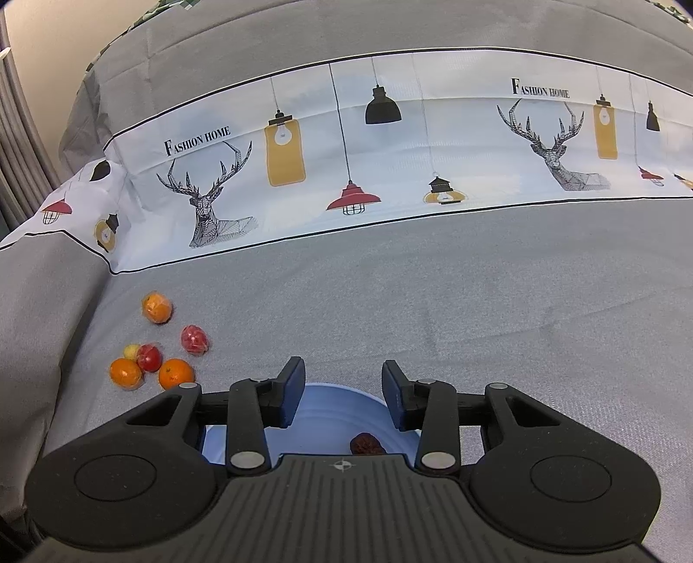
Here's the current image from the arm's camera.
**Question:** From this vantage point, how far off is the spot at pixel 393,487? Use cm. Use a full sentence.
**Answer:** The distance between the lens and the spot at pixel 393,487 is 5.0 centimeters.

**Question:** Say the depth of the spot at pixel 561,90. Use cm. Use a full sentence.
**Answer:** The spot at pixel 561,90 lies at roughly 40.1 centimeters from the camera.

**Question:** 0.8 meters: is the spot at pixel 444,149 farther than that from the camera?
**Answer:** nope

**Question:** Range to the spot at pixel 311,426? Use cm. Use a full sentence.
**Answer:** Looking through the camera, the spot at pixel 311,426 is about 24.3 centimeters away.

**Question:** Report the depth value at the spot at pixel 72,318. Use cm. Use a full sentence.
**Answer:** The spot at pixel 72,318 appears at a camera distance of 35.7 centimeters.

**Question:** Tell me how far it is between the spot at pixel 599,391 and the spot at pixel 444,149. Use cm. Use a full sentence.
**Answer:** distance from the spot at pixel 599,391 to the spot at pixel 444,149 is roughly 41.4 centimeters

